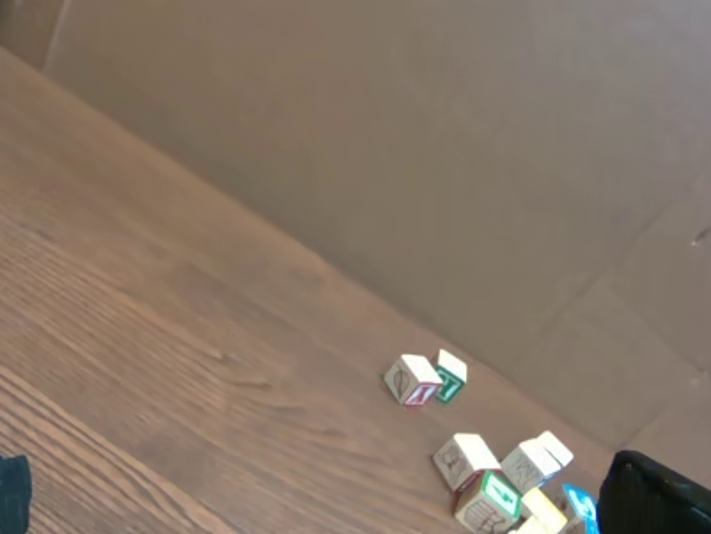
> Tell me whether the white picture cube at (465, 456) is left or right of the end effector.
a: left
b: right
b
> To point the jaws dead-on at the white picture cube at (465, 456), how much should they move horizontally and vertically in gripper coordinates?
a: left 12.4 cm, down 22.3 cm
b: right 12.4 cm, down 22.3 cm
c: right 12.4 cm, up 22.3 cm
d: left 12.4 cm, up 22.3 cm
b
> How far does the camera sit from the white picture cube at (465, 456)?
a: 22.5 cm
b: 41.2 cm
b
